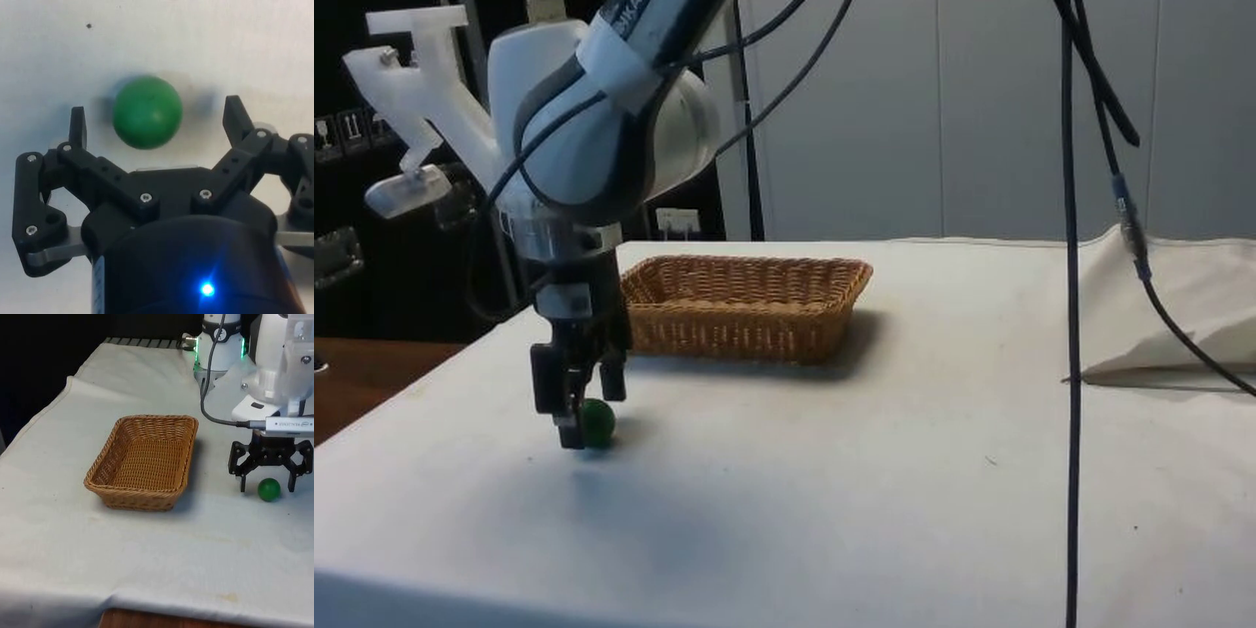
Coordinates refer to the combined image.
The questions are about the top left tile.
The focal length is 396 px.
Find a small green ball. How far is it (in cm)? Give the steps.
Position in the image: (148, 112)
Opposite edges: (120, 138), (173, 86)
Size in the image = sqrt((173 - 120)^2 + (138 - 86)^2) = 74 px
Actual size: about 4.4 cm
Distance = focal length * actual size / size in the image = 396 * 4.4 / 74 = 23.5 cm
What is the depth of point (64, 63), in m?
0.25
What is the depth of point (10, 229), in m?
0.35
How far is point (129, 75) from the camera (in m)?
0.25
